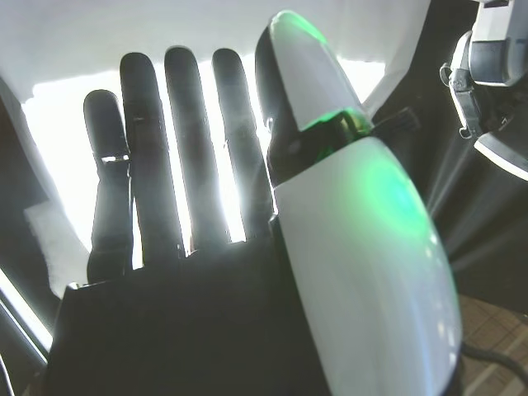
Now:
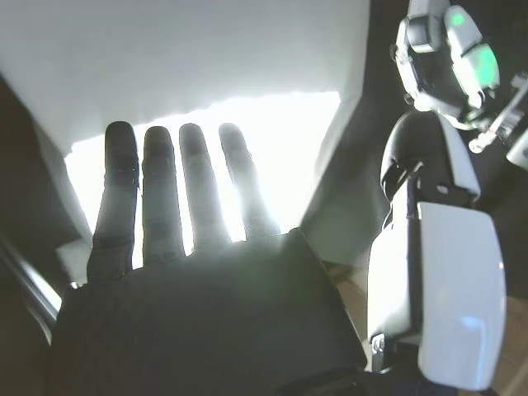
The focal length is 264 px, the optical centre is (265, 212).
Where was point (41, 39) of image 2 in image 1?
out of view
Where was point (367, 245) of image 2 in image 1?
hidden
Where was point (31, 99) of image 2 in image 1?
out of view
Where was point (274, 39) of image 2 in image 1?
out of view
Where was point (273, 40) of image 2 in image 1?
out of view
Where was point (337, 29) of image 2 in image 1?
out of view
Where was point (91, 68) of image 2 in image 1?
out of view
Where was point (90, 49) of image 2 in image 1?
out of view
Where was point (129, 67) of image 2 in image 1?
out of view
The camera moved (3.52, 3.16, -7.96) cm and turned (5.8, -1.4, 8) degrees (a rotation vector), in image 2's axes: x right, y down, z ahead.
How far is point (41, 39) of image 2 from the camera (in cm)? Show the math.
In image 1: out of view, so can't triangulate
Depth by eye: about 26.1 cm
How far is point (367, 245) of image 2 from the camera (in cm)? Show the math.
In image 1: hidden, so can't triangulate
Depth by eye: about 90.1 cm
